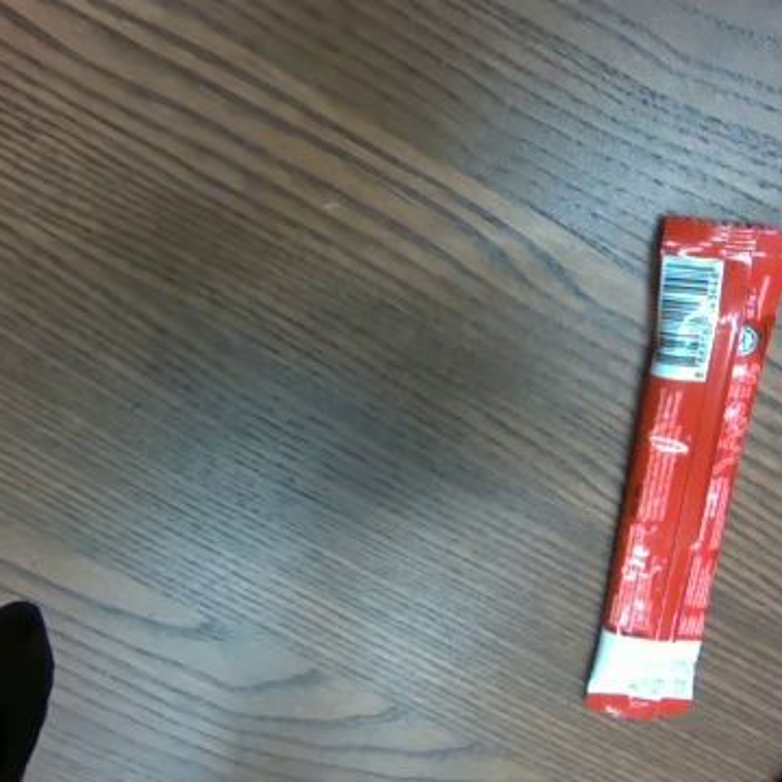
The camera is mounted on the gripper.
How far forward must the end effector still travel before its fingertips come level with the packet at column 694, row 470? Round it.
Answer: about 10 centimeters
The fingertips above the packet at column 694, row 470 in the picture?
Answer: no
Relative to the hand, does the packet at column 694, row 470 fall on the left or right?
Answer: right
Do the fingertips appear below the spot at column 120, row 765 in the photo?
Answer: no
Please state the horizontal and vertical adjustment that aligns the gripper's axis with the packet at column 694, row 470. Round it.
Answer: right 8 centimeters; down 4 centimeters
